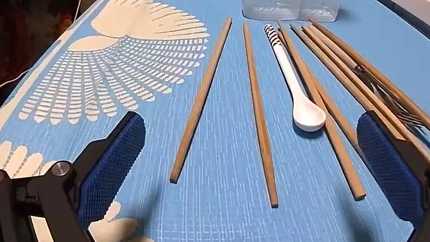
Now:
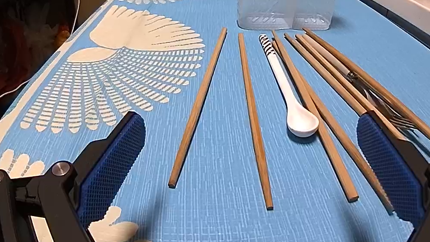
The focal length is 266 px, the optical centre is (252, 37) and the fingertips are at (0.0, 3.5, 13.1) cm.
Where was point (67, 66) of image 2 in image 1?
[67, 55]
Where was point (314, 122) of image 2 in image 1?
[321, 115]
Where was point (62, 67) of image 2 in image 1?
[62, 56]
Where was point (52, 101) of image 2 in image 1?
[52, 91]
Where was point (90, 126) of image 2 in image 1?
[90, 117]
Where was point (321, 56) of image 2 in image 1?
[328, 48]
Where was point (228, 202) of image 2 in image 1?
[231, 198]
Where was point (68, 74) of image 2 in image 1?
[69, 63]
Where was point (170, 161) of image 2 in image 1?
[172, 154]
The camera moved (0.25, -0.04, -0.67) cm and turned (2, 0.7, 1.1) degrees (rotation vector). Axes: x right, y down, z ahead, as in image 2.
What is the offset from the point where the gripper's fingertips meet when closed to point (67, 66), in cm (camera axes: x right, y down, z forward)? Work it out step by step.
Same point in image 1: (67, 55)
Lens distortion: too large to triangulate
Depth by eye ≈ 22.6 cm
Right of the camera ≈ -19.1 cm
Down from the camera ≈ 3.0 cm
From the fingertips = (right, down, depth) − fingertips = (-19.1, 3.0, 22.6) − (0.0, 3.5, 13.1) = (-19.1, -0.5, 9.5) cm
Between the fingers? no
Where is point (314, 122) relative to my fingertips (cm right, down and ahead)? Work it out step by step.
Same point in image 1: (321, 115)
Lens distortion: small
With the camera's turn undone = (321, 115) rotated by (-2, -0.7, -1.1) degrees = (320, 124)
Shift in x = 320 − 314 = 6 px, too small to triangulate
Depth by eye ≈ 18.9 cm
Right of the camera ≈ 4.7 cm
Down from the camera ≈ 6.3 cm
From the fingertips = (right, down, depth) − fingertips = (4.7, 6.3, 18.9) − (0.0, 3.5, 13.1) = (4.7, 2.8, 5.8) cm
Between the fingers? no
